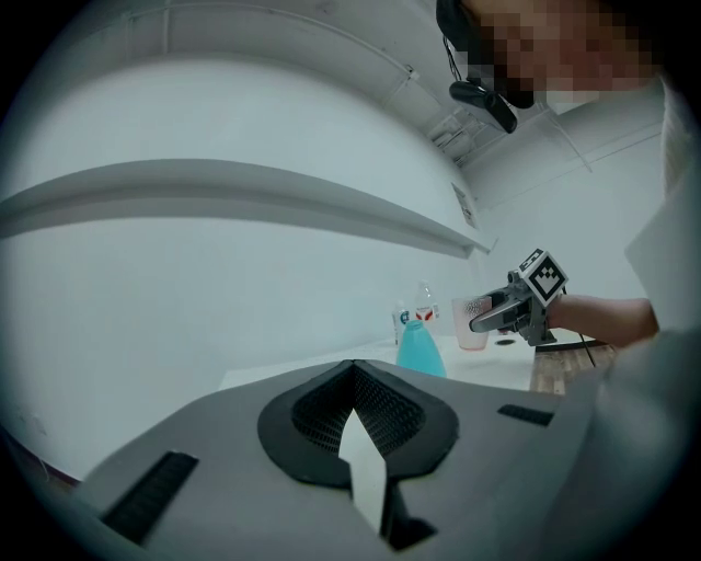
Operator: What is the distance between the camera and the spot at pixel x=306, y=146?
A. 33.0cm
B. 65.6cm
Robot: B. 65.6cm
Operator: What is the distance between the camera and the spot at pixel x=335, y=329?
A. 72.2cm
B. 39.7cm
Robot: A. 72.2cm
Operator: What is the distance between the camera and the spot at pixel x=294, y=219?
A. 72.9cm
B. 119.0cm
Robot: A. 72.9cm
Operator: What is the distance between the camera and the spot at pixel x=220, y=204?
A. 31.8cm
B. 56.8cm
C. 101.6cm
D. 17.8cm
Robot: B. 56.8cm
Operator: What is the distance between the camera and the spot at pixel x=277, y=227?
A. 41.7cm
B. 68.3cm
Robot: B. 68.3cm
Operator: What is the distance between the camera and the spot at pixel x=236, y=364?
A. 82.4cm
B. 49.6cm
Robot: B. 49.6cm
